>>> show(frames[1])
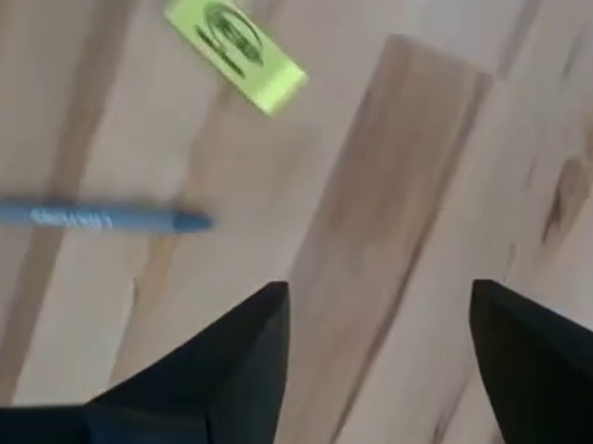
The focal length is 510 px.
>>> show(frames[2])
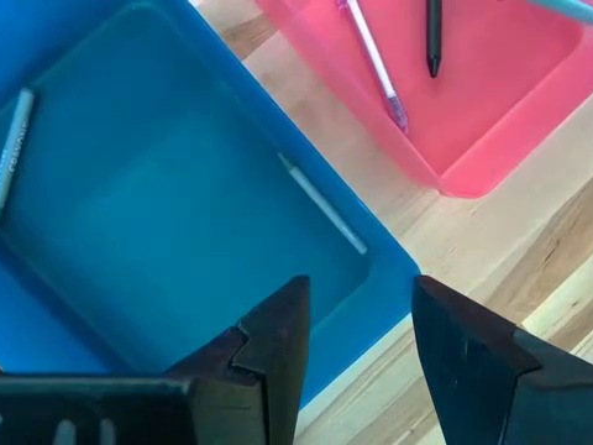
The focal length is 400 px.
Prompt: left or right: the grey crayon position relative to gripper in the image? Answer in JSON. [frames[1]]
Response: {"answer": "left"}

